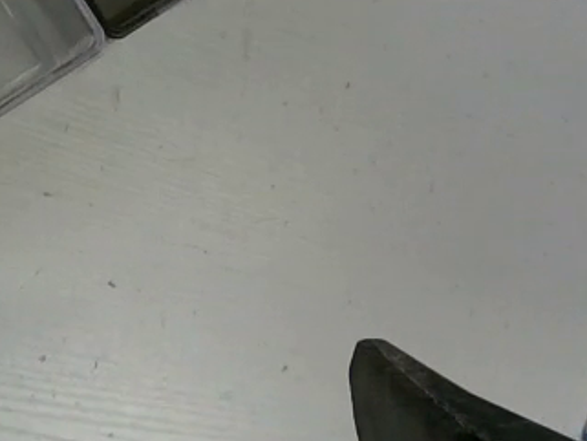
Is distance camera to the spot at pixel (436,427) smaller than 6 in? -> Yes.
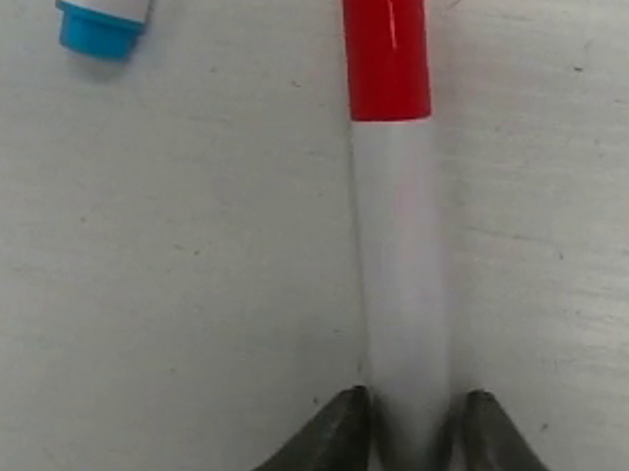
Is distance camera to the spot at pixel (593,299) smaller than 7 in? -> Yes.
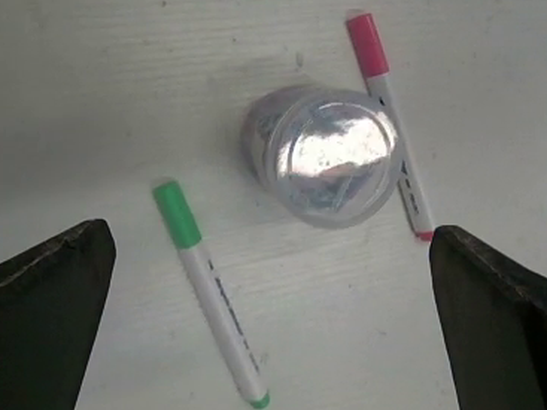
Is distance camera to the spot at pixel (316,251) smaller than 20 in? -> Yes.
